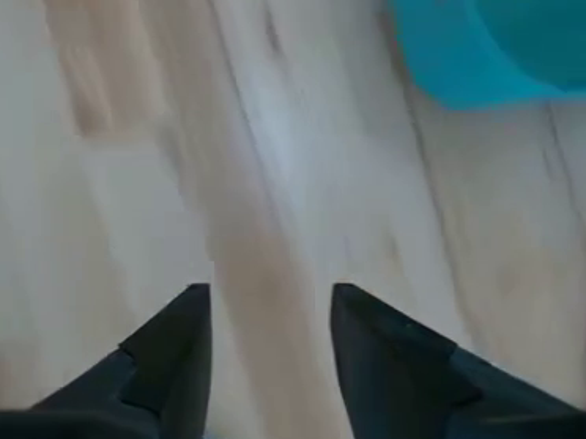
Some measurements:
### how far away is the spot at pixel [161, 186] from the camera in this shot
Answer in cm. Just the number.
23.7

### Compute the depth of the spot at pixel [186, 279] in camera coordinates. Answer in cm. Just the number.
23.7

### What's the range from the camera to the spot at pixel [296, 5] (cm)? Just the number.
25.5

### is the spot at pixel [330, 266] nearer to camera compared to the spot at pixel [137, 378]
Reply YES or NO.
NO

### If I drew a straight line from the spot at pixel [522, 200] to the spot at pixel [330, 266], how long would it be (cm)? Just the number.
10.2

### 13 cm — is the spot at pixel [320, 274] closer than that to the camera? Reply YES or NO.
NO

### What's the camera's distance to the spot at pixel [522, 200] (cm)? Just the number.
27.1

